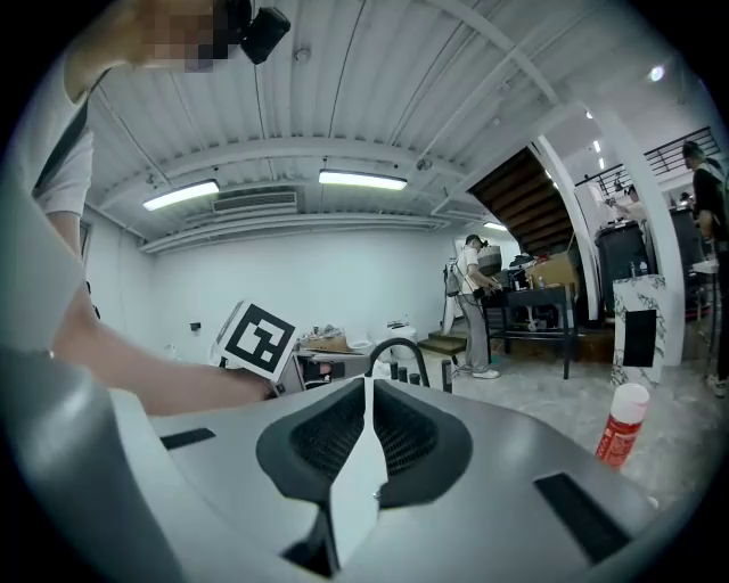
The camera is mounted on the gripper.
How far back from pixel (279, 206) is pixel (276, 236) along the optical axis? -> 0.62 m
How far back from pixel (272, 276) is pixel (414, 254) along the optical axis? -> 1.09 m
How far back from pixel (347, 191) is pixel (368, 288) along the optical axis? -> 0.67 m
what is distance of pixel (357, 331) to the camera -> 3.91 m
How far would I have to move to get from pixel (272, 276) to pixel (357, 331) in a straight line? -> 2.32 m
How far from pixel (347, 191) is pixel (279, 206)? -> 1.49 m
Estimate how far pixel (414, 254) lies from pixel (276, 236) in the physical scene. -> 3.64 m
